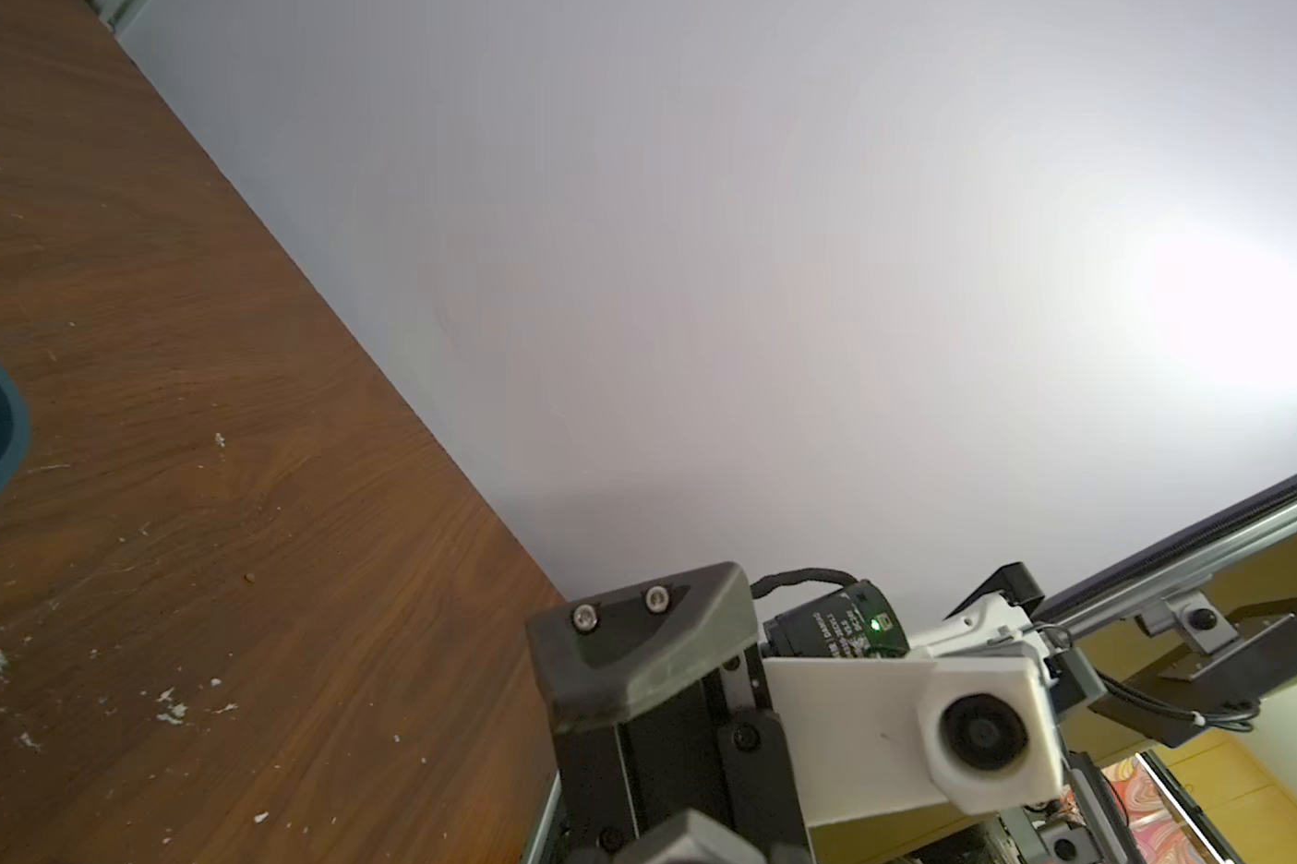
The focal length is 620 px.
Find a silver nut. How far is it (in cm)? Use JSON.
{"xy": [692, 837], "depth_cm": 8.4}
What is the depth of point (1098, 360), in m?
0.586
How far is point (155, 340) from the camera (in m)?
0.415
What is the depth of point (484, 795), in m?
0.454
